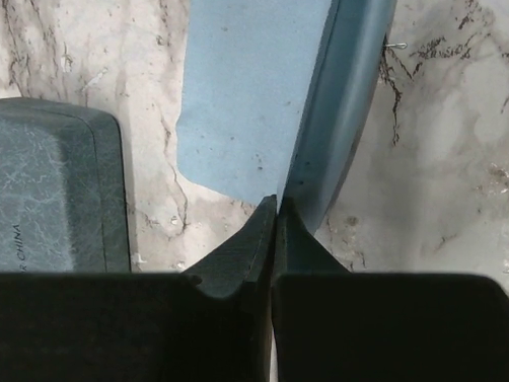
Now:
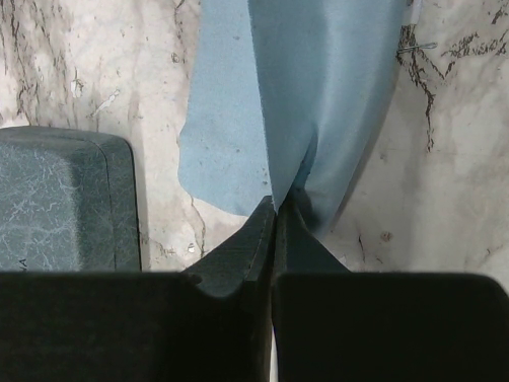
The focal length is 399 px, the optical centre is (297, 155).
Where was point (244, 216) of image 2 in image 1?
[223, 194]
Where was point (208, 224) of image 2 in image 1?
[190, 199]
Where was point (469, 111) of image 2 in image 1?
[433, 111]
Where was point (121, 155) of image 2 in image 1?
[108, 131]
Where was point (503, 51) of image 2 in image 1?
[467, 55]
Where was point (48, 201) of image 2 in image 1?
[38, 173]
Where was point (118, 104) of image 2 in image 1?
[105, 82]
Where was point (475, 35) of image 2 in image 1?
[442, 39]
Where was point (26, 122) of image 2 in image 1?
[18, 93]
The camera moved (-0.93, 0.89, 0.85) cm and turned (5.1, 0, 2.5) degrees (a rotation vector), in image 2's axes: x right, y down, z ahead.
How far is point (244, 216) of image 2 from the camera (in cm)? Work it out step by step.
Match in image 1: (223, 194)
Lens distortion: small
Corrected for the turn = (223, 194) rotated by (-5.1, 0, -2.5) degrees = (225, 234)
Parallax in x = 225 - 244 = -19 px
Pixels from centre = 225 - 297 = -72 px
Depth = (focal length * move right - pixels from centre * move ahead) / parallax = (399 * (-0.93) - (-72) * 0.85) / (-19) = (-371.07 - (-61.2)) / (-19) = -309.87 / (-19) = 16.3 cm
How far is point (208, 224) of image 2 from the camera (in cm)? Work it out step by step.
Match in image 1: (190, 199)
Lens distortion: small
Corrected for the turn = (190, 199) rotated by (-5.1, 0, -2.5) degrees = (191, 240)
Parallax in x = 191 - 208 = -17 px
Pixels from centre = 191 - 297 = -106 px
Depth = (focal length * move right - pixels from centre * move ahead) / parallax = (399 * (-0.93) - (-106) * 0.85) / (-17) = (-371.07 - (-90.1)) / (-17) = -280.97 / (-17) = 16.5 cm
